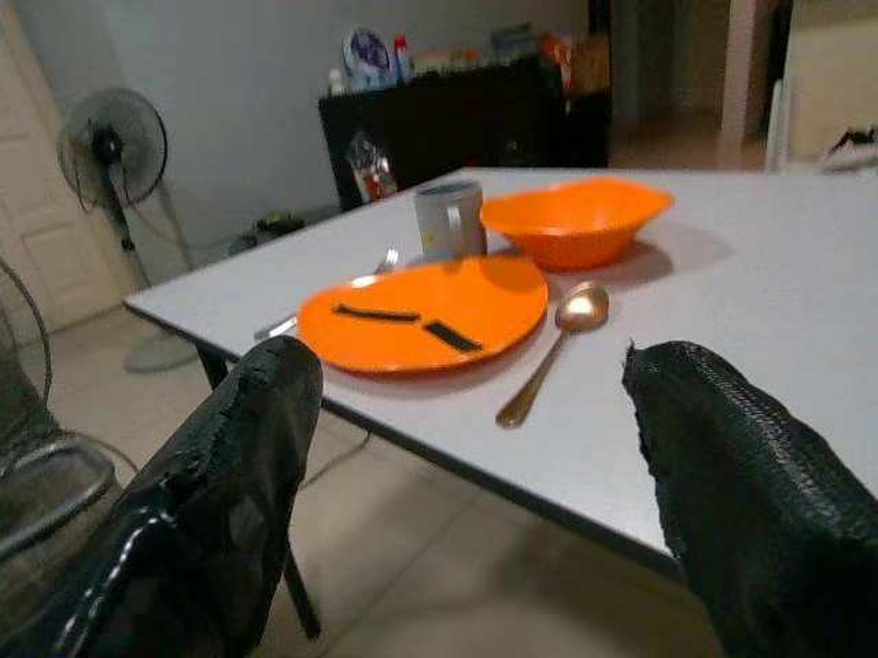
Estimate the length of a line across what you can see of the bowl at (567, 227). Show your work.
Actual span ≈ 14.3 cm
Opposite edges: (509, 239), (667, 207)
Apparent span = √((667 - 509)² + (239 - 207)²) = 161 px
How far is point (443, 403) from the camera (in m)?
0.38
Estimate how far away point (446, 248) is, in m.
0.59
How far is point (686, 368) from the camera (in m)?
0.08
